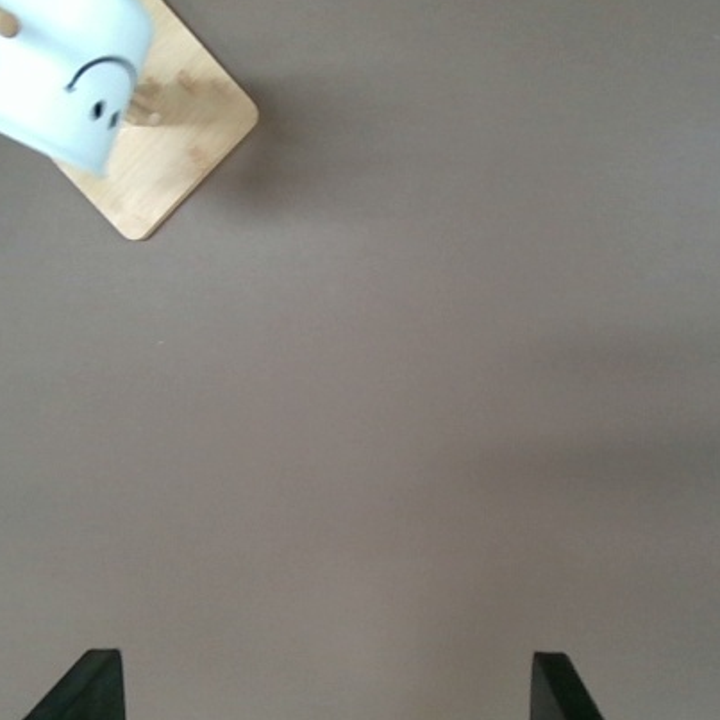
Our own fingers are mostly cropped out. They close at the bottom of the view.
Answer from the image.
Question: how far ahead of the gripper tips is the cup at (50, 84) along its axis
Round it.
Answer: 18 centimetres

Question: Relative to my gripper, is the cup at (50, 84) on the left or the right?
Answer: Left

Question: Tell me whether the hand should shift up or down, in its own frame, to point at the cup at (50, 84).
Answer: Up

